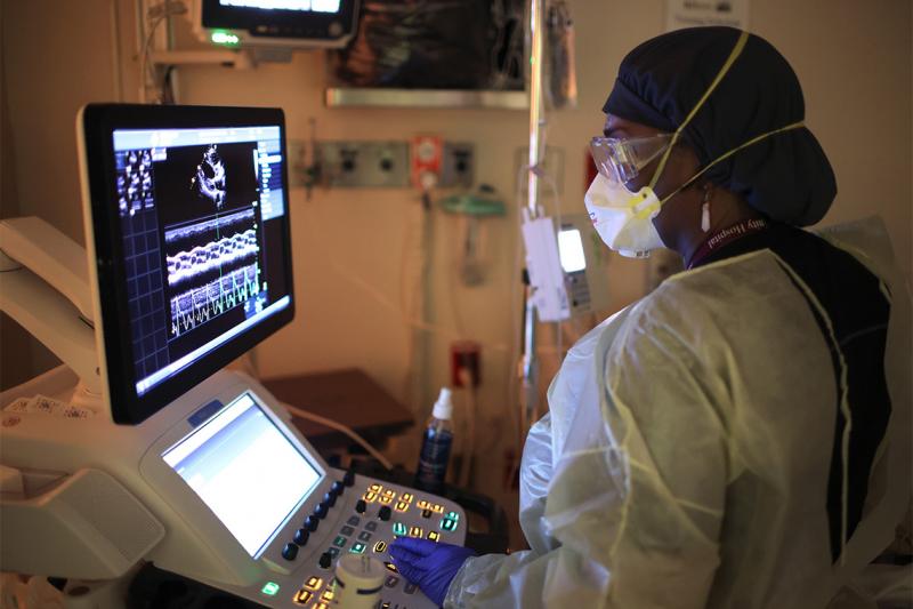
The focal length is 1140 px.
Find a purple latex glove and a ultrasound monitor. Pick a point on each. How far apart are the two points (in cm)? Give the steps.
Purple latex glove: pixel (429, 563), depth: about 129.1 cm
Ultrasound monitor: pixel (183, 242), depth: about 122.8 cm
Gap across the image: about 44.5 cm
Depth gap = 129.1 - 122.8 = 6.3 cm
Straight-line distance = sqrt(gap across the image^2 + depth gap^2) = sqrt(44.5^2 + 6.3^2) = 44.9 cm
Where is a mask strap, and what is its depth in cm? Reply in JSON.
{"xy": [716, 162], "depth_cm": 120.4}
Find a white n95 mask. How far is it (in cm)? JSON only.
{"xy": [623, 217], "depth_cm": 130.4}
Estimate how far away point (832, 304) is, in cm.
117.1
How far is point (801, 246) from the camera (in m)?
1.198
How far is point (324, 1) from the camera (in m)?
1.654
